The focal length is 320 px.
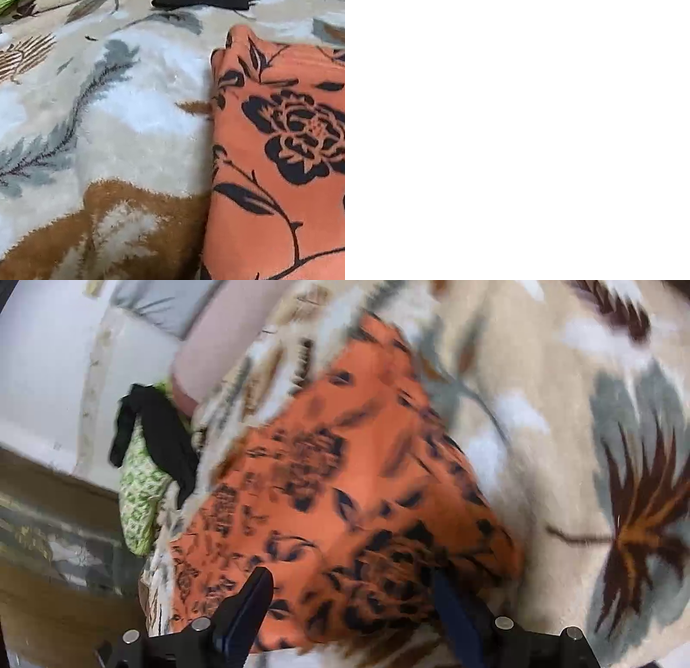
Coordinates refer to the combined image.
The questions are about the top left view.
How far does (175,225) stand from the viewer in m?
0.157

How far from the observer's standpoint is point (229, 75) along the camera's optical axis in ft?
0.672

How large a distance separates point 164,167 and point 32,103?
15.9 centimetres

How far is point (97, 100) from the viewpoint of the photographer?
0.209 m

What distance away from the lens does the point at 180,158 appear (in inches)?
7.57

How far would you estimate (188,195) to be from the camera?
0.173m

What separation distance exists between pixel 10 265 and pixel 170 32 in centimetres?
21.9

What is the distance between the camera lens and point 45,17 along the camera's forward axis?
17.51 inches

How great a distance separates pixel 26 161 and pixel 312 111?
19.5cm

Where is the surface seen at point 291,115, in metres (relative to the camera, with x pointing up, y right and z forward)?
(0.017, 0.069, 0.183)

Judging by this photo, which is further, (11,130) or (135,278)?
(11,130)

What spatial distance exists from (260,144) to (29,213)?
0.462 feet

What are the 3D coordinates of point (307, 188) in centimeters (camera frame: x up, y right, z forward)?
(-2.1, 6.4, 14.3)

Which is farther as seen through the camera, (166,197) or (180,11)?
(180,11)

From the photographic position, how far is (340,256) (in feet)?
0.374

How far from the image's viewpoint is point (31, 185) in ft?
0.658

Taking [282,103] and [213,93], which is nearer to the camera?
[282,103]

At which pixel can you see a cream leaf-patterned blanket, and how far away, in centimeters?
[12,158], 22.6 centimeters
